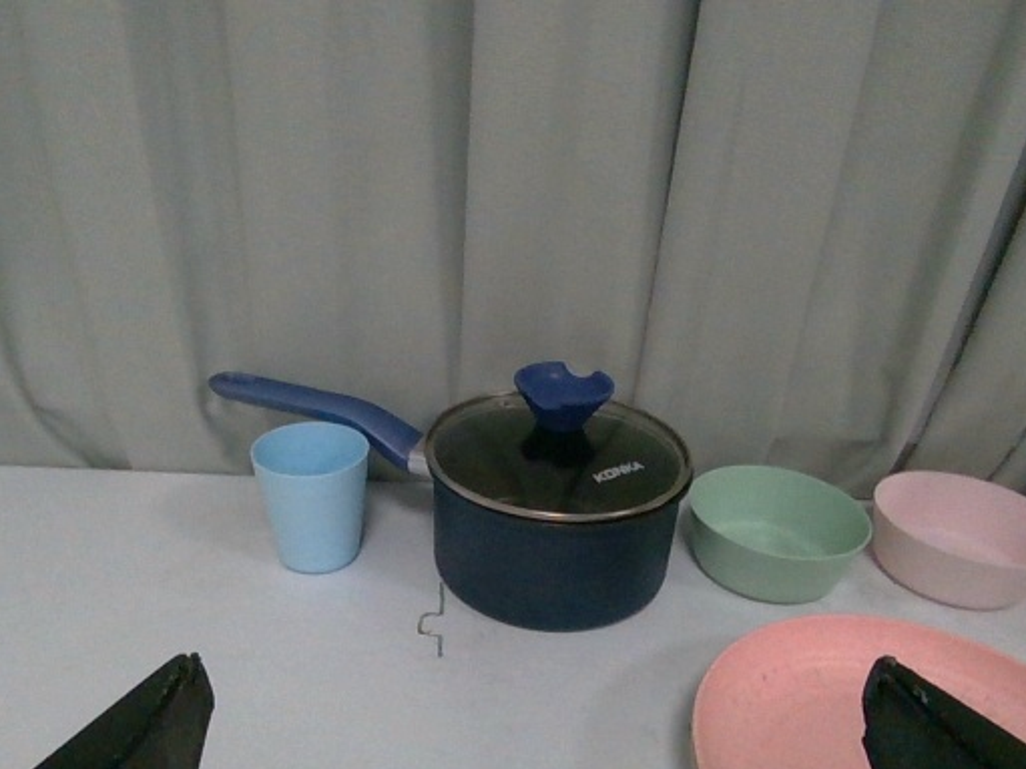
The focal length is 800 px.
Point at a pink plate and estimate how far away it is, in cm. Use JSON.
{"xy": [798, 703], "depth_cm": 44.1}
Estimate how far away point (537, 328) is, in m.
0.563
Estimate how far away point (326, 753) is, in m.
0.417
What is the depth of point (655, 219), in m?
0.520
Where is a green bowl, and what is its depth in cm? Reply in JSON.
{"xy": [780, 533], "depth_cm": 60.1}
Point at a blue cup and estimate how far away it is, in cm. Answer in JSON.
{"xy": [316, 452], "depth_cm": 56.3}
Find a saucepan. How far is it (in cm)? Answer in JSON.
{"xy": [561, 551], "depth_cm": 46.7}
